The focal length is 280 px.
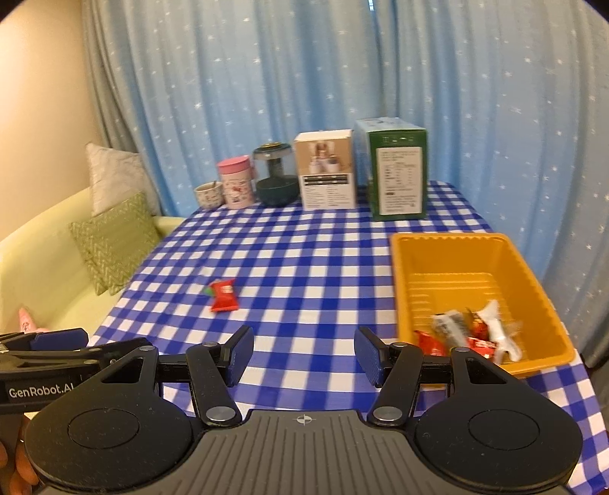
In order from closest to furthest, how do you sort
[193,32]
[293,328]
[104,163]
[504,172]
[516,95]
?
[293,328], [516,95], [504,172], [193,32], [104,163]

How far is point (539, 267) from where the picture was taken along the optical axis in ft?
2.717

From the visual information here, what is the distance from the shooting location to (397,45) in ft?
2.050

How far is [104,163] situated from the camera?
3.619 feet

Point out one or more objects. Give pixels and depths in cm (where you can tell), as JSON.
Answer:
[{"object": "orange tray", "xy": [407, 274]}, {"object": "red snack packet", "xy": [223, 295], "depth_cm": 44.5}]

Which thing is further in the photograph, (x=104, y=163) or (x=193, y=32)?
(x=104, y=163)

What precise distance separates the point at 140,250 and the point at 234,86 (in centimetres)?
84.6

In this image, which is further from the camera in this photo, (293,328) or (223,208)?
(223,208)

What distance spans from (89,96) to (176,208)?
0.943 metres

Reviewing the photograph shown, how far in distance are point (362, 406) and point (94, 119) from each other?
1.873 metres

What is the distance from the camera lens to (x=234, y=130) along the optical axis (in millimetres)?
1006

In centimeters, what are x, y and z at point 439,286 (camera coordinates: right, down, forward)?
(21.4, 3.6, 41.6)

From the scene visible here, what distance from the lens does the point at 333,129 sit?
894 millimetres

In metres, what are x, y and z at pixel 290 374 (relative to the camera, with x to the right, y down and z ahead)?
(-0.016, 0.136, 0.331)

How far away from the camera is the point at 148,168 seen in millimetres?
1284

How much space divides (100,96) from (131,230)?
86.5 centimetres

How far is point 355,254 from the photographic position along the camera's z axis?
0.520 metres

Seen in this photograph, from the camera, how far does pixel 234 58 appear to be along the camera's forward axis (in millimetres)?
811
